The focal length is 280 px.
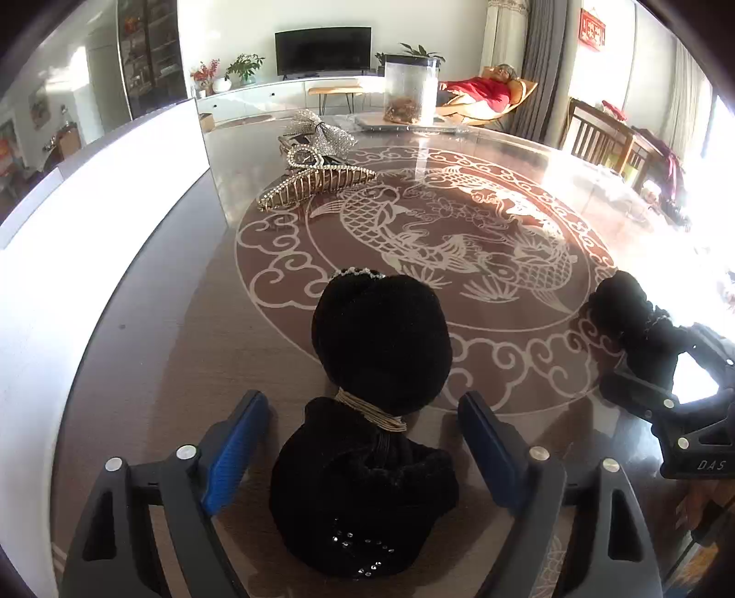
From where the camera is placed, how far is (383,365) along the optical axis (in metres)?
0.090

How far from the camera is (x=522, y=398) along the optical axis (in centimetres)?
12.5

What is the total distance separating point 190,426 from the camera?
0.112 meters

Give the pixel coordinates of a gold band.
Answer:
(370, 411)

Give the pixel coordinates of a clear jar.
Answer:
(409, 92)

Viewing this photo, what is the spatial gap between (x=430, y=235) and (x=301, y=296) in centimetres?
10.6

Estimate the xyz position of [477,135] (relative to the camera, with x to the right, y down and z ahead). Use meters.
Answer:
(0.210, -0.326, 0.398)

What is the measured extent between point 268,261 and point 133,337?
0.106m

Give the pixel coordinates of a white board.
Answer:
(115, 184)

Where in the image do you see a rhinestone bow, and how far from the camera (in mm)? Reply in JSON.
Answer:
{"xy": [321, 133], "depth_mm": 228}

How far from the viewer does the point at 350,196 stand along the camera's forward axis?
0.231 m

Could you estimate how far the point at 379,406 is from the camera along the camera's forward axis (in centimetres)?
9.4

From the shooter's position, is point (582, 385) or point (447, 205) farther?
point (447, 205)

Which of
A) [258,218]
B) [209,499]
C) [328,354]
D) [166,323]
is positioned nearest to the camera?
[209,499]

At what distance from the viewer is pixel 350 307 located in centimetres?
9.7

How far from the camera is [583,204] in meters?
0.276

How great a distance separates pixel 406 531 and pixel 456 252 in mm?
174

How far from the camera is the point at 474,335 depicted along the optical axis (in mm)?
148

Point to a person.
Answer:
(487, 87)

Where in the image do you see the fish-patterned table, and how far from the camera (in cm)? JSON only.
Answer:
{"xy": [460, 229], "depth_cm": 20.6}

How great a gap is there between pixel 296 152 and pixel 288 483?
0.249m

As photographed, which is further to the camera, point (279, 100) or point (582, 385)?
point (279, 100)

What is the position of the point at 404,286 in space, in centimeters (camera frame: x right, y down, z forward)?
(1.4, -1.0, 9.3)
